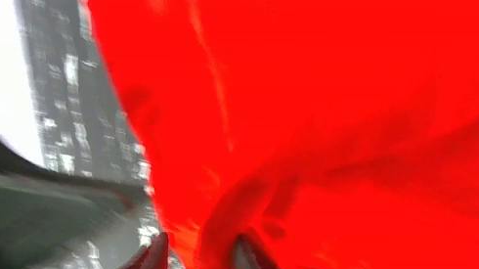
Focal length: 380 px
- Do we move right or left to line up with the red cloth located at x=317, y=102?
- My answer: right.
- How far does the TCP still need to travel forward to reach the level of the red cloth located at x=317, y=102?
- I'd say 4.0 centimeters.
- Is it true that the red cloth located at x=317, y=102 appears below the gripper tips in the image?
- No.
